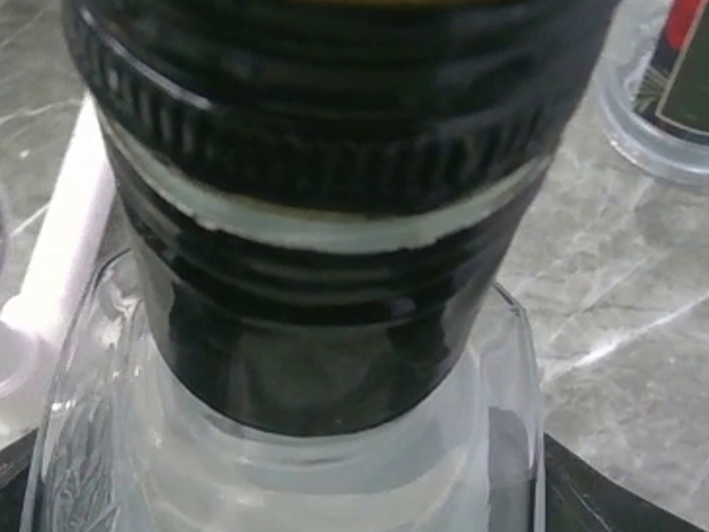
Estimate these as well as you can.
- extra depth of the point at (616,433) over the point at (322,67): 27.4 centimetres
- depth reading for the point at (702,472): 32.1 centimetres
- distance between the point at (466,203) and the point at (616,433): 28.7 centimetres
- depth to the point at (355,277): 7.1 centimetres
- range to the point at (328,184): 6.2 centimetres
- the point at (437,258) depth: 7.1 centimetres
- the point at (355,277) ↔ the point at (322,67) distance: 2.1 centimetres
